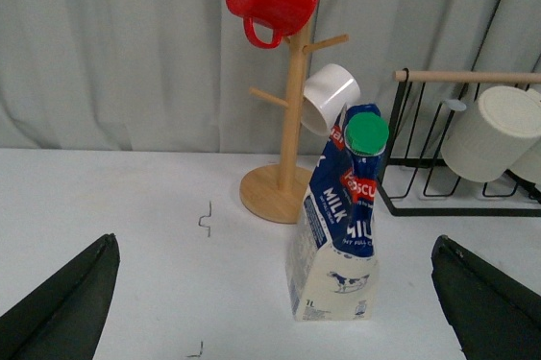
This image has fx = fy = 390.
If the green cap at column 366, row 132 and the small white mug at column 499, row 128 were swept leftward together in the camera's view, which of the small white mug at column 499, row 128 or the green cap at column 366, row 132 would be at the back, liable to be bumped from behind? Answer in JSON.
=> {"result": "the small white mug"}
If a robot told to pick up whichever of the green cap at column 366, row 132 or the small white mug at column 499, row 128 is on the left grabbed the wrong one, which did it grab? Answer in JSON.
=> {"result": "the small white mug"}
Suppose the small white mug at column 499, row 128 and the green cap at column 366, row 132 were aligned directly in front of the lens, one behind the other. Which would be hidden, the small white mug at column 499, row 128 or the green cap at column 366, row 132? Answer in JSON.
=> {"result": "the small white mug"}
